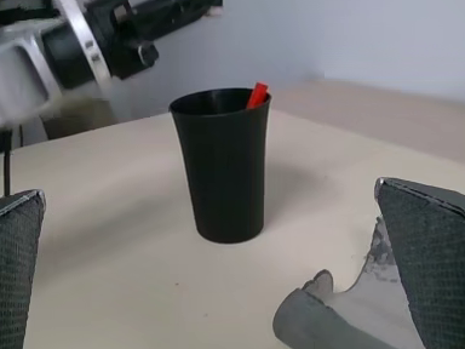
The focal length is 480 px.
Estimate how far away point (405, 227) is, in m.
0.09
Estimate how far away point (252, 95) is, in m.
0.40
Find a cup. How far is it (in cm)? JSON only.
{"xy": [227, 158], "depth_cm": 36.6}
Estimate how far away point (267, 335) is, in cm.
29.5
